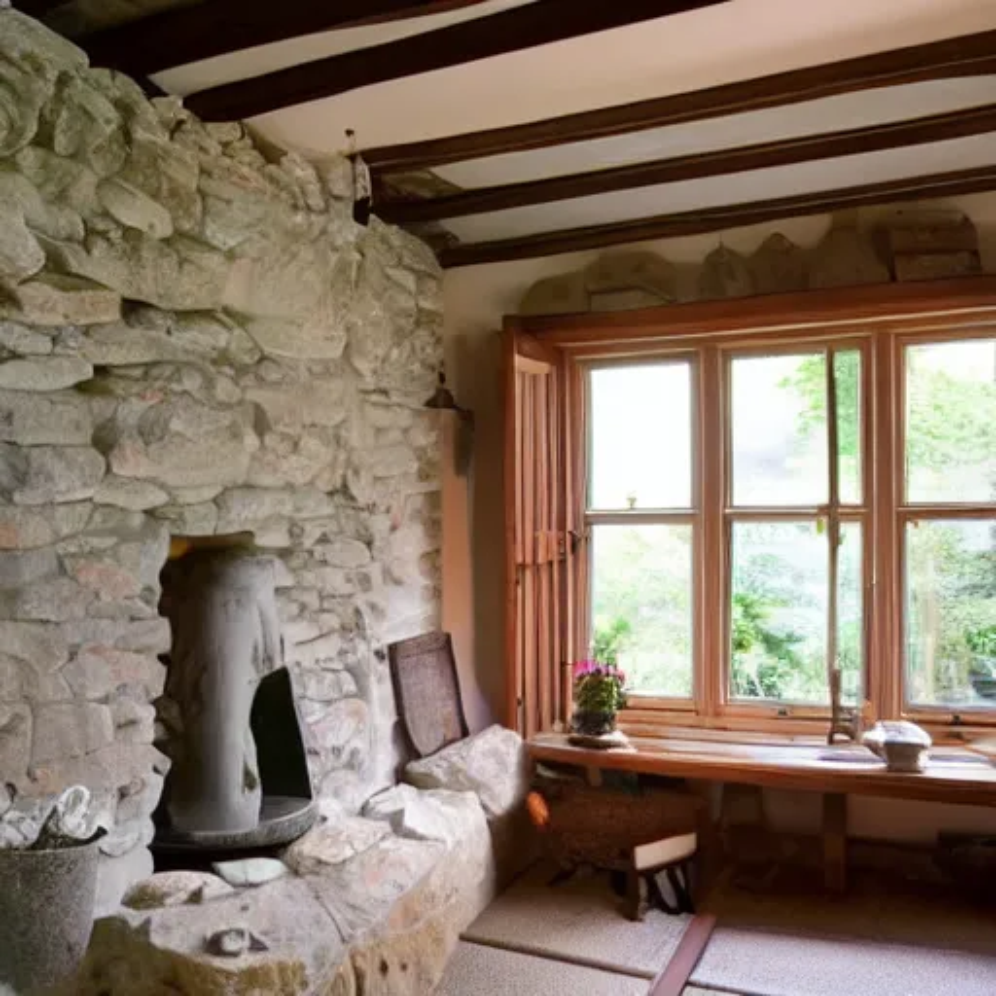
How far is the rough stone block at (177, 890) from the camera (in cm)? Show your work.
Edges: (121, 901), (233, 887)
Real size: about 27.0 cm
Apparent size = sqrt((233 - 121)^2 + (901 - 887)^2) = 113 px
Focal length: about 980 px
Depth = focal length * real size / apparent size = 980 * 27.0 / 113 = 234.2 cm
